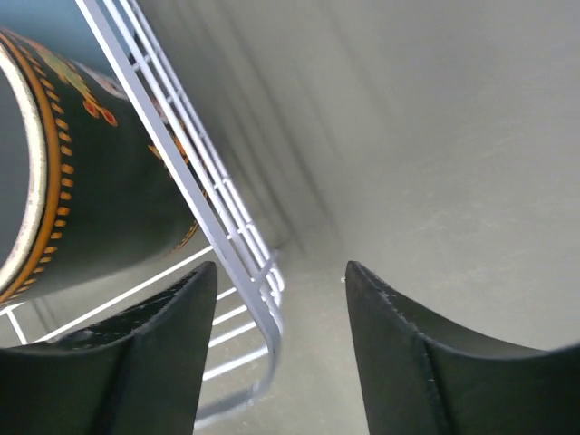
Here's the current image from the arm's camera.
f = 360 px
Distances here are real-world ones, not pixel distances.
I'm wondering how far pixel (x=106, y=218) is from pixel (x=162, y=56). Tell me briefly.

Going straight from pixel (x=162, y=56) to pixel (x=106, y=218) covers 14.4cm.

I'm wondering how far pixel (x=256, y=169) is from pixel (x=370, y=140). Tell me briefly.

Going straight from pixel (x=370, y=140) to pixel (x=256, y=169) covers 7.3cm.

I'm wondering how far pixel (x=284, y=23) is from pixel (x=541, y=101). Tell me briefly.

Going straight from pixel (x=541, y=101) to pixel (x=284, y=23) covers 15.5cm.

Out of pixel (x=370, y=140) and pixel (x=106, y=218), which one is the farther away? Use a full sentence.

Of pixel (x=370, y=140) and pixel (x=106, y=218), the one sitting further away is pixel (x=370, y=140).

distance from camera to pixel (x=256, y=169)? Tell me briefly.

The depth of pixel (x=256, y=169) is 22.9cm.

Identify the one closer to the camera: pixel (x=541, y=101) or pixel (x=162, y=56). Use a full sentence.

Between pixel (x=541, y=101) and pixel (x=162, y=56), the one closer to the camera is pixel (x=541, y=101).

Estimate depth: pixel (x=284, y=23). Use a full sentence.

Relative to the camera, pixel (x=284, y=23) sits at a depth of 21.8cm.

Let me know the depth of pixel (x=169, y=360). Tell me briefly.

The camera is separated from pixel (x=169, y=360) by 8.7cm.

